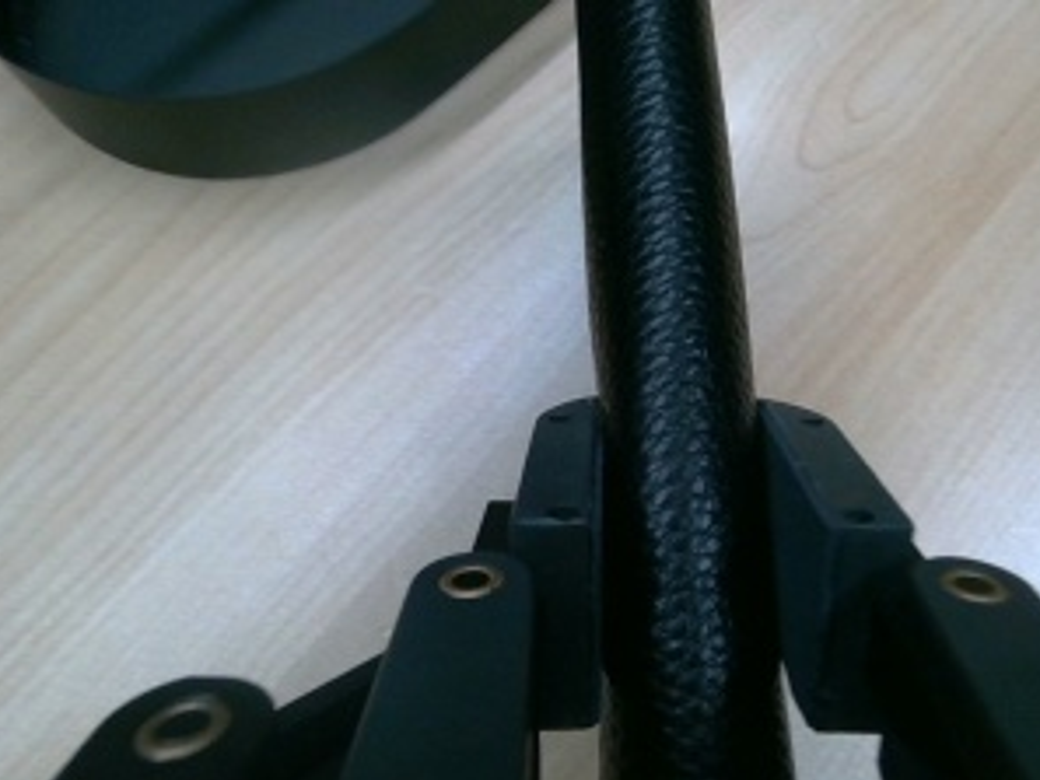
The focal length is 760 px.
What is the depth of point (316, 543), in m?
0.176
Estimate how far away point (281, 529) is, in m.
0.177
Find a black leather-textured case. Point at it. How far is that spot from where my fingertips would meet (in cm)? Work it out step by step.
Where the fingertips would meet: pixel (671, 470), depth: about 11.4 cm
Black leather-textured case: pixel (670, 351), depth: about 9.8 cm
Ahead = object depth - fingertip depth = 9.8 - 11.4 = -1.6 cm
Right of the fingertips: about -0.1 cm
Down from the fingertips: about -1.6 cm
Total distance = sqrt(ahead^2 + right^2 + down^2) = sqrt((-1.6)^2 + (-0.1)^2 + (-1.6)^2) = 2.3 cm
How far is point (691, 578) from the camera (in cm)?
9.0
